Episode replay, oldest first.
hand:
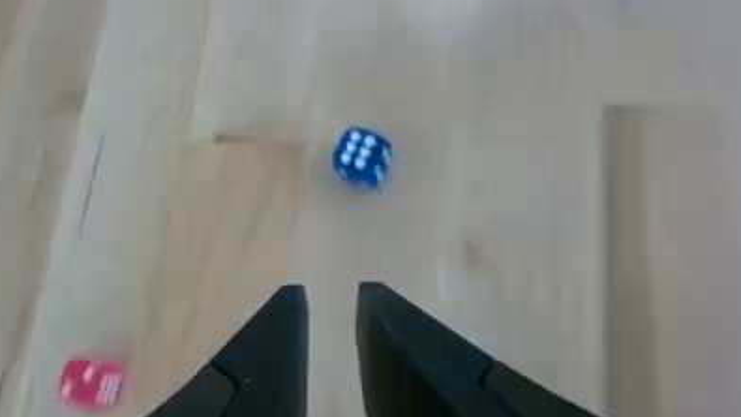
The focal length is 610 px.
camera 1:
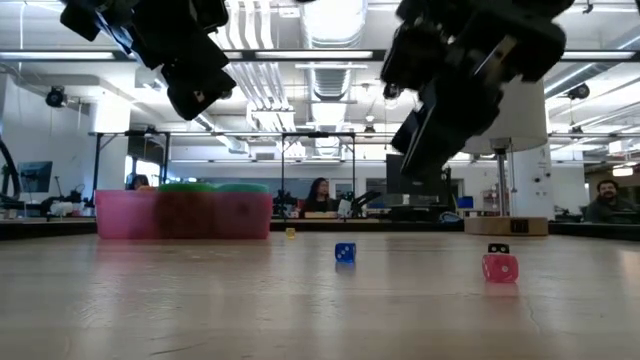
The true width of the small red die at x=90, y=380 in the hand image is 19 mm.
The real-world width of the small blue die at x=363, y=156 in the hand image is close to 18 mm.
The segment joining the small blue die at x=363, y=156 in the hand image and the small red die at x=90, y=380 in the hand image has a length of 107 mm.
